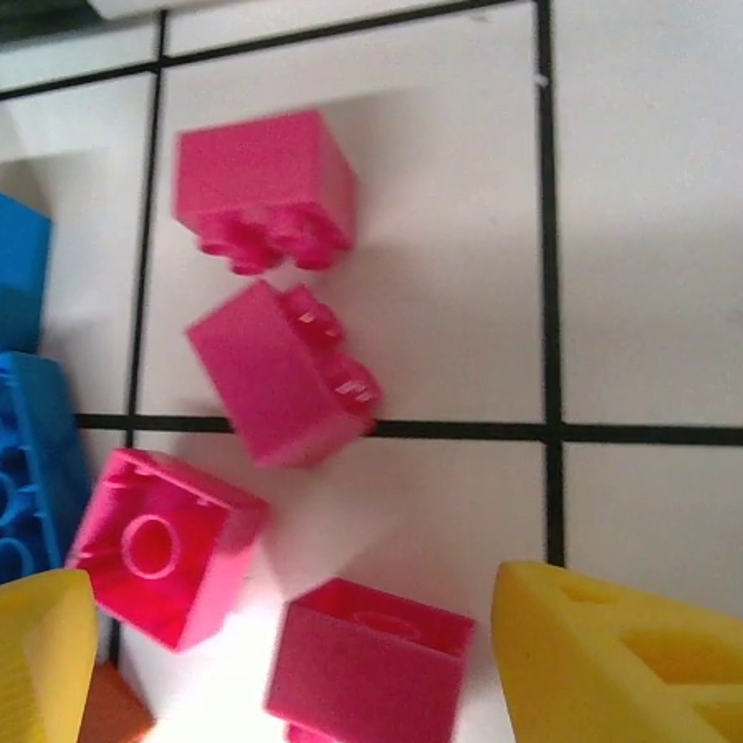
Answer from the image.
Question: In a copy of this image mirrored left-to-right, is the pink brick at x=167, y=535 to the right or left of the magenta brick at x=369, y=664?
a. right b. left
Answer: a. right

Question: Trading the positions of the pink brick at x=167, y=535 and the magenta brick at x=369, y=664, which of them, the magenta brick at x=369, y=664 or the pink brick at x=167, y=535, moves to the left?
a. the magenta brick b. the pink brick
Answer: a. the magenta brick

